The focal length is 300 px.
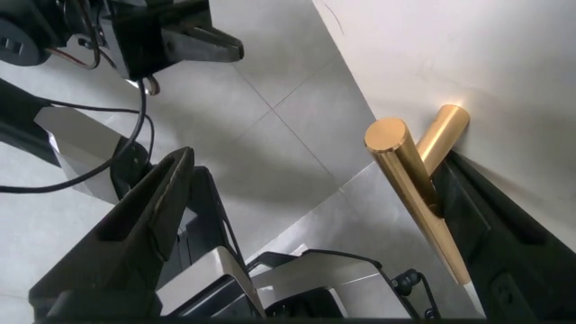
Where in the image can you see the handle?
(418, 193)

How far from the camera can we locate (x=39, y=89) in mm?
632

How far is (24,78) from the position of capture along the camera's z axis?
613mm

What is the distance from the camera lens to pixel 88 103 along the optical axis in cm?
67.8

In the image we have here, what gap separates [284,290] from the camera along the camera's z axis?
71.0 cm

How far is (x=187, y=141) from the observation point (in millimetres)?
825

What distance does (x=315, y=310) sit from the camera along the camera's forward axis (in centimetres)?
64.8
